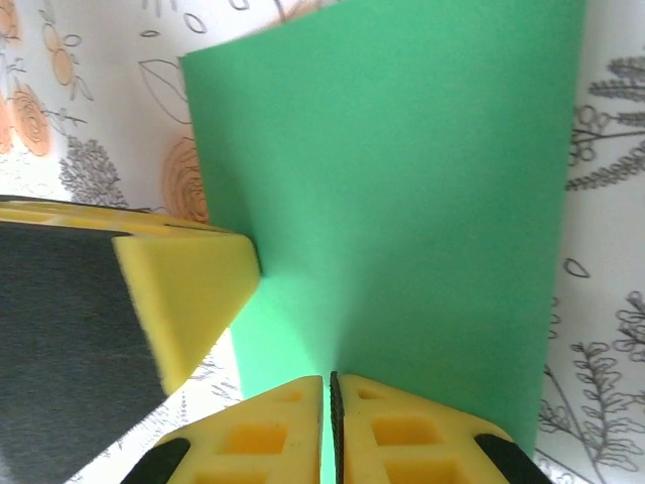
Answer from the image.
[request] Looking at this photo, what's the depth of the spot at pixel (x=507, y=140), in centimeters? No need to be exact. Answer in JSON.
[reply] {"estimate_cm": 7}
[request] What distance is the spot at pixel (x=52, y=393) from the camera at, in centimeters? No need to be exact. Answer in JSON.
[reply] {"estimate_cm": 7}
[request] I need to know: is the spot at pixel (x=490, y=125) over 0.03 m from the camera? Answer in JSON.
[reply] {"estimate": true}
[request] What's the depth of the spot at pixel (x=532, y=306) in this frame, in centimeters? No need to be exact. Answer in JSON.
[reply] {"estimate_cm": 7}
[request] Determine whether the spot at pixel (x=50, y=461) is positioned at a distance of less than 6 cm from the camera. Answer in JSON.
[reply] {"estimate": false}
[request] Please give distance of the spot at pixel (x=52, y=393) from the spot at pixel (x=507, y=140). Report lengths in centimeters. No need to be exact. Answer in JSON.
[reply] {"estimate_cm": 9}
